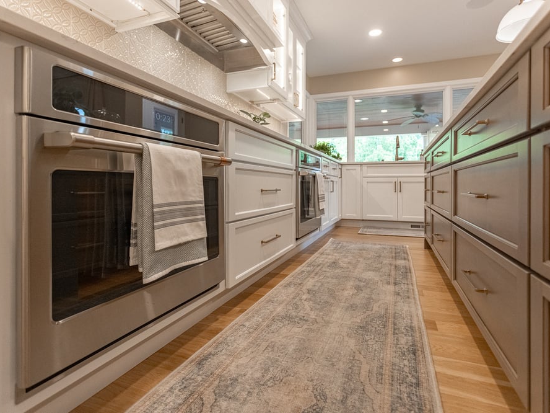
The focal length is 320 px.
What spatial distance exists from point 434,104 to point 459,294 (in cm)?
423

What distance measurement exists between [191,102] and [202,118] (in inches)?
3.4

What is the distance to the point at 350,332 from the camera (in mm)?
1322

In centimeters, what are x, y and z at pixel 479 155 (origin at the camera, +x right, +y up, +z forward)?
(72, 18, 116)

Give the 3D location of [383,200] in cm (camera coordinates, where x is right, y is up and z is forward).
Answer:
(157, 8, 471)

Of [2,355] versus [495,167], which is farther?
[495,167]

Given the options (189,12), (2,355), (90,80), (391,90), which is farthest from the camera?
(391,90)

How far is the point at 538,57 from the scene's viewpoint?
692 mm

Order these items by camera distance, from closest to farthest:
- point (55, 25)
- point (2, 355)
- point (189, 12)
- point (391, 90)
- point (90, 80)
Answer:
1. point (2, 355)
2. point (90, 80)
3. point (55, 25)
4. point (189, 12)
5. point (391, 90)

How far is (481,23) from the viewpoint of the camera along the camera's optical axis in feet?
12.3

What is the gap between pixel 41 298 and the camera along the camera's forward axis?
678 mm

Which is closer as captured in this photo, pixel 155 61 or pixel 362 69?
pixel 155 61

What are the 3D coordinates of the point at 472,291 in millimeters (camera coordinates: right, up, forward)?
(756, -326, 1254)

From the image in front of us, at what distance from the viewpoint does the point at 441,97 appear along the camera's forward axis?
4.90 meters

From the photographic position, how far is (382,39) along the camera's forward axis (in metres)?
4.11

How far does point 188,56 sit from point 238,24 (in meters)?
0.38

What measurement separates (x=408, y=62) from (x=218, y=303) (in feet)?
15.6

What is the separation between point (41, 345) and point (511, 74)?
1.29 m

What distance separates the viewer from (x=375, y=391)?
938 mm

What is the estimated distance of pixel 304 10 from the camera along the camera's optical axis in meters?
3.47

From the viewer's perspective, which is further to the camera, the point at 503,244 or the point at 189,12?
the point at 189,12

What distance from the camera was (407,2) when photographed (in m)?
3.35

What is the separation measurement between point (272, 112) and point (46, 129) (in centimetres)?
290
